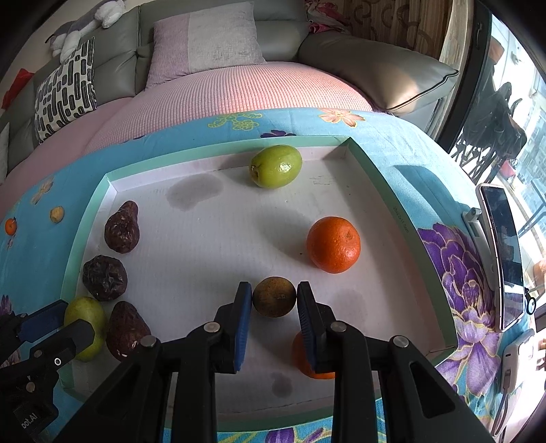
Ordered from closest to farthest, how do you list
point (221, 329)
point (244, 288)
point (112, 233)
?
1. point (221, 329)
2. point (244, 288)
3. point (112, 233)

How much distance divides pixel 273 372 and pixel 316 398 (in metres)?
0.034

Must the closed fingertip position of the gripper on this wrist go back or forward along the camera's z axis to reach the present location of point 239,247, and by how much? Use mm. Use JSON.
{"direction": "forward", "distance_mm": 33}

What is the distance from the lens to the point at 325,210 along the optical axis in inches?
7.23

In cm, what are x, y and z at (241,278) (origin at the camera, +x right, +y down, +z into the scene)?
(-2.2, 3.2, 14.8)

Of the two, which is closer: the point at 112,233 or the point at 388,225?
the point at 112,233

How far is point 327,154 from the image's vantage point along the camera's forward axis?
22.1cm

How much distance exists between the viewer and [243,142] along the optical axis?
0.199 meters

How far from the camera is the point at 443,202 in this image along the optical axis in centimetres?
19.0

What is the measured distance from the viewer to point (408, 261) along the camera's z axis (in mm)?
145

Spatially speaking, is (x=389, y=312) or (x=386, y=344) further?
(x=389, y=312)

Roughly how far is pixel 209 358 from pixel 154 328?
9.2 cm

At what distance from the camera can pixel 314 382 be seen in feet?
0.352

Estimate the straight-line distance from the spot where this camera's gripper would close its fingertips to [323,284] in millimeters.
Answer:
39

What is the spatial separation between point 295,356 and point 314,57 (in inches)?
33.70

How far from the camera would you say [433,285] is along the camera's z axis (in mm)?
118

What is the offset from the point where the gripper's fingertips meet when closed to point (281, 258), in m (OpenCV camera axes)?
(0.006, -0.018, 0.027)

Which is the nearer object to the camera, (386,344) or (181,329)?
(386,344)

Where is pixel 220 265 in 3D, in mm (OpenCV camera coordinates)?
(-38, 23, 153)

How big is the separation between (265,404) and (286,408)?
0.044ft

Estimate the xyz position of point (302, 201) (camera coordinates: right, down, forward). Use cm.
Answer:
(2.8, -3.0, 18.9)

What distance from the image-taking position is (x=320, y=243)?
13.3cm

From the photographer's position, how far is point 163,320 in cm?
12.8

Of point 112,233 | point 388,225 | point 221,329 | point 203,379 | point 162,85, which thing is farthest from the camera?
point 162,85

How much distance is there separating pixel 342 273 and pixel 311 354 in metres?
0.086

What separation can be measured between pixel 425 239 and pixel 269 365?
17.5 cm

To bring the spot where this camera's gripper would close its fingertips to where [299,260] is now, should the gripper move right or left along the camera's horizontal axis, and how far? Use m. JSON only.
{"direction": "right", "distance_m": 0.020}
